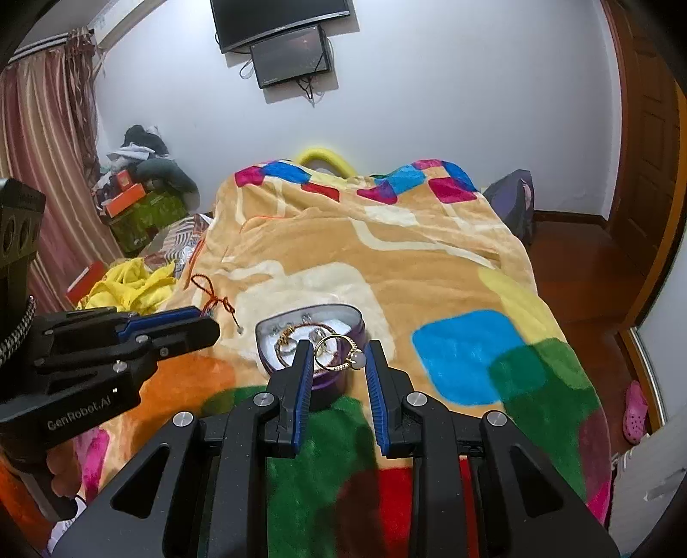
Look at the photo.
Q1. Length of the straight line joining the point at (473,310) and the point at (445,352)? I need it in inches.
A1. Straight line: 2.4in.

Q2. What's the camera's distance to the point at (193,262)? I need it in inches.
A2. Its depth is about 23.9in.

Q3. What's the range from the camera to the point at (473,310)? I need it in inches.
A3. Depth: 9.3in.

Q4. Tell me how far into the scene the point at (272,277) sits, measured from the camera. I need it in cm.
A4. That's 35.0cm.

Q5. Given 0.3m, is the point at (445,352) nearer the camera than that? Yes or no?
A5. yes

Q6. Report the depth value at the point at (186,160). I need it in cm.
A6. That's 145.3cm.

